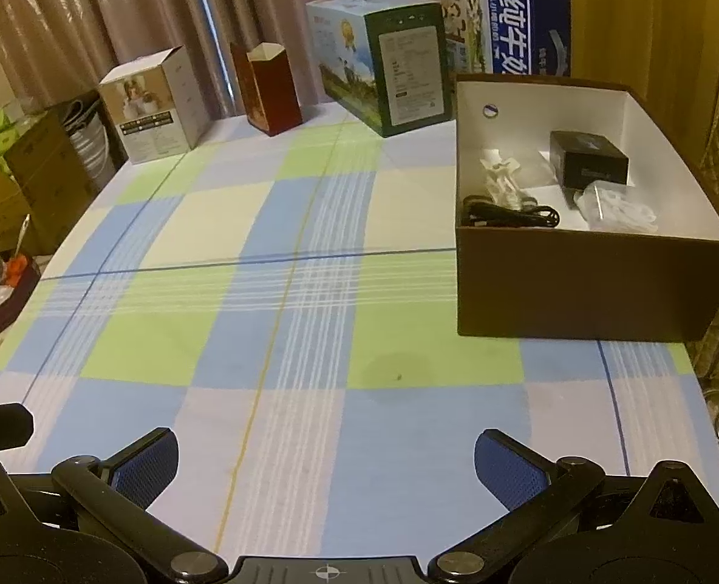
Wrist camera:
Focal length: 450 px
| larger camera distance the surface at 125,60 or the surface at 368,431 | The surface at 125,60. |
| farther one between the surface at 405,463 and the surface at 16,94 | The surface at 16,94. |
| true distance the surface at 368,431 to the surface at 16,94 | 2154 mm. |
